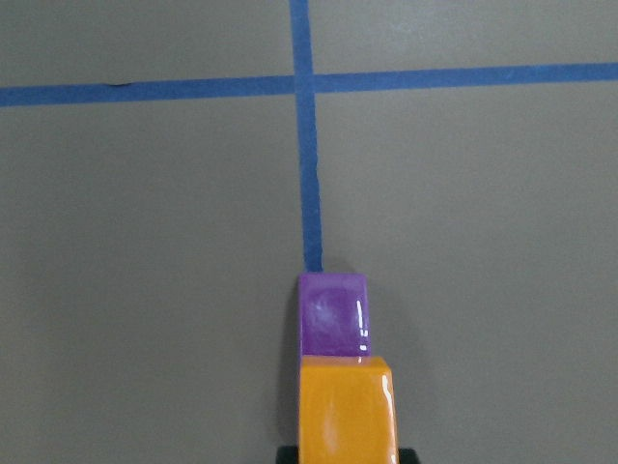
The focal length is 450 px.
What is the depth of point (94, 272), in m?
0.222
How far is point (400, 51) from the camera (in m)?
0.234
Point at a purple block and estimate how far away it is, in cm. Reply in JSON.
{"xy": [331, 313], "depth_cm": 19.2}
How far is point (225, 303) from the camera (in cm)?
22.3
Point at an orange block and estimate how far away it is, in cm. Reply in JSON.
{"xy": [347, 411], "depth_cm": 14.8}
